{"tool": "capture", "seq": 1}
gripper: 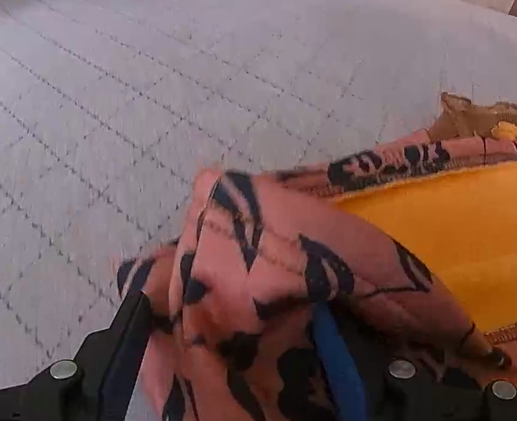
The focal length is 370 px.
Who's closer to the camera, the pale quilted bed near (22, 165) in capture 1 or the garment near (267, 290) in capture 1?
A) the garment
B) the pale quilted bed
A
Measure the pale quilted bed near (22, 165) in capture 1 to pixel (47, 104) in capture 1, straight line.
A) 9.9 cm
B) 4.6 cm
B
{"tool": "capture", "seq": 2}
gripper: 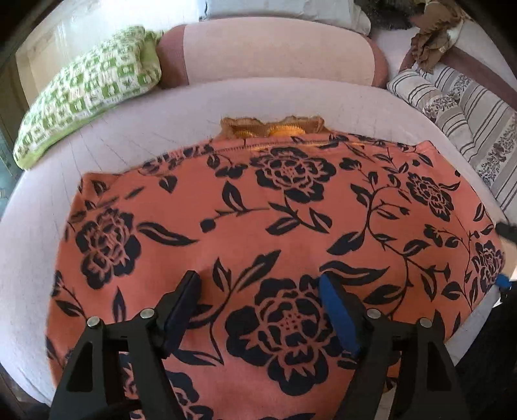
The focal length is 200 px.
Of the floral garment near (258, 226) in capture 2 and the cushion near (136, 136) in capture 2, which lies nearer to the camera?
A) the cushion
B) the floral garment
B
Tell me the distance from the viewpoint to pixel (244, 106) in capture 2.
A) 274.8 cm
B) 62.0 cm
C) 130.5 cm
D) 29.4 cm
D
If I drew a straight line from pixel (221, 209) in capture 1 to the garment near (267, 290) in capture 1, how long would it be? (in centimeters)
2.3 cm
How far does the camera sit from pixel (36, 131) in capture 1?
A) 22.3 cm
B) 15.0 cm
B
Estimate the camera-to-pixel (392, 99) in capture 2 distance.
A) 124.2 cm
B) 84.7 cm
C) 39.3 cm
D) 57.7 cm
C
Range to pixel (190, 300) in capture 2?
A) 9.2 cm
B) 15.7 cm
A
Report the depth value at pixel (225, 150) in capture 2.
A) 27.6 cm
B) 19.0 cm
B
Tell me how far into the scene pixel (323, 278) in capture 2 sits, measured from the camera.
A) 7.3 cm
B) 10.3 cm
B
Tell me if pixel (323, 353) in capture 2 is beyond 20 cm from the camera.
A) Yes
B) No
B
